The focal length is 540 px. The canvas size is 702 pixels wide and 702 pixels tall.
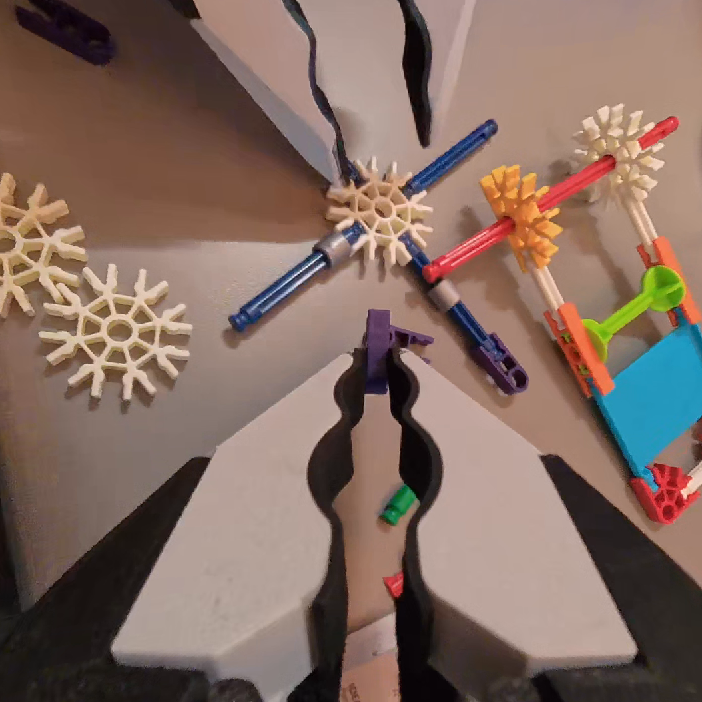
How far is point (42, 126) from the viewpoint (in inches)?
6.47

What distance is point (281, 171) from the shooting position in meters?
0.19

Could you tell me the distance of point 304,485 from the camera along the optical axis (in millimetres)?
86

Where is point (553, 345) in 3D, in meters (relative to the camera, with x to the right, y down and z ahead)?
(0.080, 0.000, 0.208)

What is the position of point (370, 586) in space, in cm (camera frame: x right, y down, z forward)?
(0.6, 7.7, 16.4)

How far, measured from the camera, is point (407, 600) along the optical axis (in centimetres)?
16.1

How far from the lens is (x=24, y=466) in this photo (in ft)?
0.47

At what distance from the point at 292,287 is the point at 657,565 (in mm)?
128

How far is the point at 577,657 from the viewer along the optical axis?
5.9 cm

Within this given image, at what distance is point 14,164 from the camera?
15.9cm

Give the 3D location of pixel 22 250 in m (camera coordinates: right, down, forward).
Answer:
(-0.086, -0.025, 0.151)

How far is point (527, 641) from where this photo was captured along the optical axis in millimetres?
60

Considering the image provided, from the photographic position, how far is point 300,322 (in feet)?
0.58
